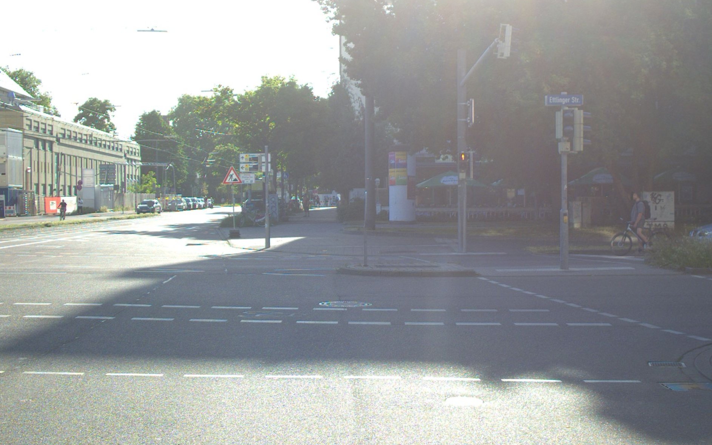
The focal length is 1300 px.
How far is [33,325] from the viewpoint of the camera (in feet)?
50.7

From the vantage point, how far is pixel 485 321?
16841 millimetres

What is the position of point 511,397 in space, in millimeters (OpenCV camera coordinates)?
(1273, 1429, 10645)

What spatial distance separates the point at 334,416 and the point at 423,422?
2.13 ft

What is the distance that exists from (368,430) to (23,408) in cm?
263

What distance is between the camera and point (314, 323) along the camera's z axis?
53.8 ft

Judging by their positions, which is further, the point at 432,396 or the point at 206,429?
the point at 432,396

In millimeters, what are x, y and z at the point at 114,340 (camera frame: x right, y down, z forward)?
(-2633, 1276, 14090)

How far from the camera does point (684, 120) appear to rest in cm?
4561

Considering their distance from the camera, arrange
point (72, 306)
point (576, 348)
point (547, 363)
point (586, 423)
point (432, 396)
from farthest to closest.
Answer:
point (72, 306)
point (576, 348)
point (547, 363)
point (432, 396)
point (586, 423)

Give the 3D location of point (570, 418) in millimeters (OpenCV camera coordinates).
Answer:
(1583, 1436, 9555)

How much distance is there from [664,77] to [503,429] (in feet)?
114

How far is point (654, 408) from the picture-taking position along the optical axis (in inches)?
399

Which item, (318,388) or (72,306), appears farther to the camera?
(72,306)

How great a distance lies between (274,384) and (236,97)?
68794mm

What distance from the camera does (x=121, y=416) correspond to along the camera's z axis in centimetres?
941

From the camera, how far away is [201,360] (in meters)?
12.6

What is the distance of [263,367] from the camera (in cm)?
1218

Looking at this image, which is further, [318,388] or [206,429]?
[318,388]

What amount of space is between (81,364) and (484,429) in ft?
15.4

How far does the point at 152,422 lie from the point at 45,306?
9.31m

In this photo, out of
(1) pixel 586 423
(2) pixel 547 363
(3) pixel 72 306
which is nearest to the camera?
(1) pixel 586 423

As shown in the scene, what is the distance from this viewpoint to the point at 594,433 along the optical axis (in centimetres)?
893
